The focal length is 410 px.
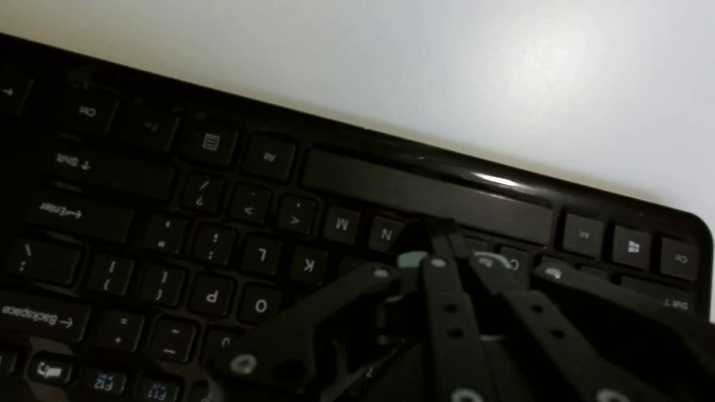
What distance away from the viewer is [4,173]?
15.4 centimetres

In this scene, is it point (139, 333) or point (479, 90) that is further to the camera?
point (479, 90)

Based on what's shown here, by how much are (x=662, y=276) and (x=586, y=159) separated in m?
0.062

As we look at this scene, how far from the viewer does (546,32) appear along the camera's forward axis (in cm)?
20.3

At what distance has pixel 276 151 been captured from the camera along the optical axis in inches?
6.62

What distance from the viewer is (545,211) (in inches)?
7.08

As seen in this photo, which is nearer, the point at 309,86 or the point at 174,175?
the point at 174,175

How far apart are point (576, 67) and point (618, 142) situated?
4.3 cm

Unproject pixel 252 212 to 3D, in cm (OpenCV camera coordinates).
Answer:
(-4.3, 0.4, 16.3)

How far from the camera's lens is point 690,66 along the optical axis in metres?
0.210

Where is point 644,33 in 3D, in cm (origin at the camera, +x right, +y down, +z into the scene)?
(14.4, -8.6, 20.9)

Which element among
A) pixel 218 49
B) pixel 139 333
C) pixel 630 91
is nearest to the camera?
pixel 139 333

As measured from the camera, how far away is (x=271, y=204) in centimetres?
16.6

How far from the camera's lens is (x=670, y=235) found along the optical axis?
18.9 centimetres

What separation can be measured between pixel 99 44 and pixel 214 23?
5.0cm

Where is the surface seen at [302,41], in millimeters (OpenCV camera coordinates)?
(-27, -74, 189)

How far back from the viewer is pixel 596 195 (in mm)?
188

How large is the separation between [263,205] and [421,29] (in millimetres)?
113

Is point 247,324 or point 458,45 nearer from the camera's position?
point 247,324

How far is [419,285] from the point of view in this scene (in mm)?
121

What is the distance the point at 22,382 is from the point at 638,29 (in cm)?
30.8

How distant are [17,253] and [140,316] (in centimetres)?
5.0

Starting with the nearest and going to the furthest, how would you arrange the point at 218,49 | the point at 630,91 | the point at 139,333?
1. the point at 139,333
2. the point at 218,49
3. the point at 630,91
